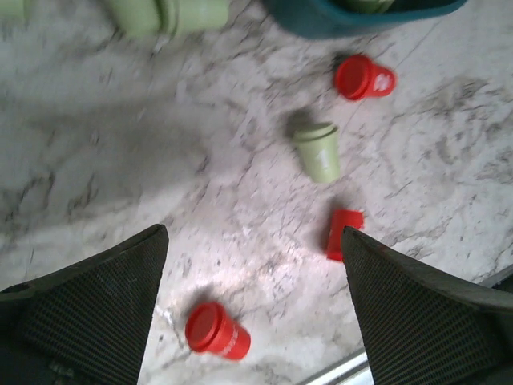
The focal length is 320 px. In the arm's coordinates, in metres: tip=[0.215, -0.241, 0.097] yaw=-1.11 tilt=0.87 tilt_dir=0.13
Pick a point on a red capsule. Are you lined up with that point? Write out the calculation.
Red capsule: at (216, 330)
Going straight down, the gripper lands at: (203, 209)
Error right in the picture ≈ 0.002 m
Error up in the picture ≈ -0.080 m
Picture right, in the arm's axes = (cos(yaw), sin(yaw)) = (cos(-1.11), sin(-1.11)) = (0.445, -0.896)
Picture up, in the arm's axes = (-sin(yaw), cos(yaw)) = (0.896, 0.445)
Move = error right × picture right + error up × picture up = 0.002 × (0.445, -0.896) + (-0.080) × (0.896, 0.445) = (-0.071, -0.037) m
New position = tip + move = (0.215, -0.241) + (-0.071, -0.037) = (0.144, -0.278) m
Distance to move = √((-0.071)² + (-0.037)²) = 0.080 m
Lined up (within 0.02 m)? 0.080 ≥ 0.02, so no
